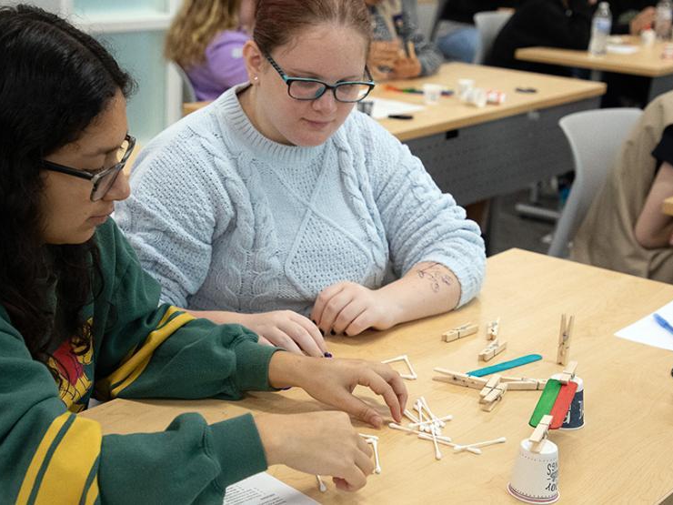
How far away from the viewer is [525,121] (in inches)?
160

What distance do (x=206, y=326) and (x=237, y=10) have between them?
2337 millimetres

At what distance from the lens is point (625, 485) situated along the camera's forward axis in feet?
4.30

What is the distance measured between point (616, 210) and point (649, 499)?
5.84ft

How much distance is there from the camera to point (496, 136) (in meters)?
3.90

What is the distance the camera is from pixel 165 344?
5.07 feet

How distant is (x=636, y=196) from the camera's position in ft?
9.69

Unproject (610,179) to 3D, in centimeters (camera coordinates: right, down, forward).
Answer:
(80, -21, 298)

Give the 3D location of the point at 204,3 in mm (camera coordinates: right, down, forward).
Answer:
(-484, -912, 3655)

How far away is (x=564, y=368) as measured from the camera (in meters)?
1.66

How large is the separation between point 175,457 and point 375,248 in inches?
36.7

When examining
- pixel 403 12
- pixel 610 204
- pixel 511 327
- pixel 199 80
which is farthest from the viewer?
pixel 403 12

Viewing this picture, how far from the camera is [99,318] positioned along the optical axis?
4.92ft

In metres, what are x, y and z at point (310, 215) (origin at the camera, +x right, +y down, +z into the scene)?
(-0.05, -0.07, 1.92)

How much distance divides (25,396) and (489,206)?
3374 millimetres

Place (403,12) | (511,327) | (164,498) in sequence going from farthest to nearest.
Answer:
1. (403,12)
2. (511,327)
3. (164,498)

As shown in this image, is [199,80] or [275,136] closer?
[275,136]

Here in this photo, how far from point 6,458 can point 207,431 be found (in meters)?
0.23

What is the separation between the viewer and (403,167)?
2.06 m

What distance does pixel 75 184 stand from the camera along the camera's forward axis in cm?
120

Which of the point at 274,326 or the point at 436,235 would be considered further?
the point at 436,235

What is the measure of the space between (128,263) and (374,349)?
0.46 metres

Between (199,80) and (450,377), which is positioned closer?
(450,377)
